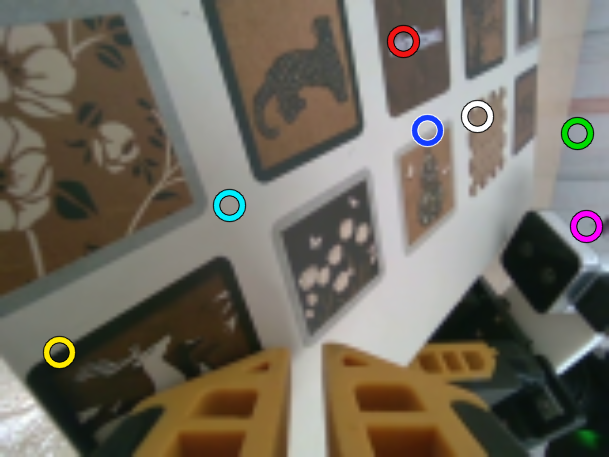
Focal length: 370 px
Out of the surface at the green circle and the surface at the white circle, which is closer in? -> The surface at the white circle.
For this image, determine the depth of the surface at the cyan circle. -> 3.0 inches.
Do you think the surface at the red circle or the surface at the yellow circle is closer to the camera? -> The surface at the yellow circle.
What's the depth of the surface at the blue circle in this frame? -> 4.9 inches.
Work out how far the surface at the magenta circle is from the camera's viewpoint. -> 7.0 inches.
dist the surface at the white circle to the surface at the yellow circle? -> 6.2 inches.
